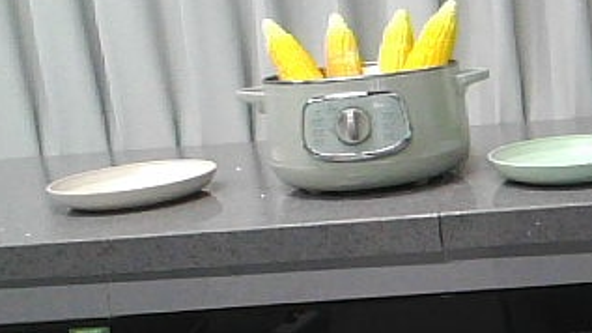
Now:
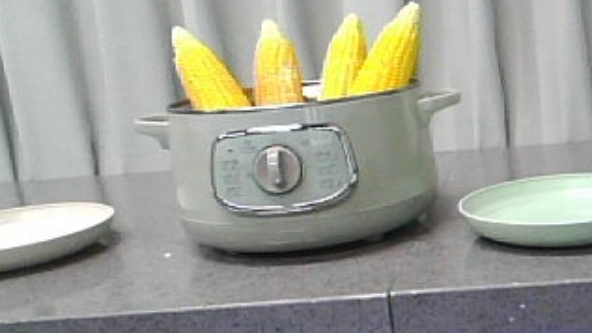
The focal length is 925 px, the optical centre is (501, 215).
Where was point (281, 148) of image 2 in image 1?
[355, 109]
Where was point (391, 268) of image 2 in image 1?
[438, 200]
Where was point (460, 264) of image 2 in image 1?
[490, 197]
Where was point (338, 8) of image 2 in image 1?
[383, 4]
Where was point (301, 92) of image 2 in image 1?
[362, 71]
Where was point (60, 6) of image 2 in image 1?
[150, 3]
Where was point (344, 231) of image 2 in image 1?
[401, 174]
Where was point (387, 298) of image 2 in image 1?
[438, 217]
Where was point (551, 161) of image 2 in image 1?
[561, 128]
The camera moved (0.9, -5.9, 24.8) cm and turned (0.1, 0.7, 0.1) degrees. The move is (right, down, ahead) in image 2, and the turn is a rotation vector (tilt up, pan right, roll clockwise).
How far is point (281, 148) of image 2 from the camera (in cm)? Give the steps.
Match in image 1: (355, 109)
Lens distortion: small
With the camera's turn undone = (355, 109) rotated by (-0.1, -0.7, -0.1) degrees = (343, 111)
Parallax in x = 343 - 281 = 62 px
Pixels from centre = 343 - 501 = -158 px
Depth = (focal length * move right - pixels from centre * move ahead) / parallax = (925 * 0.9 - (-158) * 24.8) / 62 = (832.5 - (-3918.4)) / 62 = 4750.9 / 62 = 76.6 cm
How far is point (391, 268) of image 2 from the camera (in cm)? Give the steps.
Match in image 1: (438, 200)
Lens distortion: small
With the camera's turn undone = (438, 200) rotated by (-0.1, -0.7, -0.1) degrees = (427, 202)
Parallax in y = 202 - 268 = -66 px
Pixels from centre = 202 - 215 = -13 px
Depth = (focal length * move down - pixels from centre * move ahead) / parallax = (925 * (-5.9) - (-13) * 24.8) / (-66) = (-5457.5 - (-322.4)) / (-66) = -5135.1 / (-66) = 77.8 cm
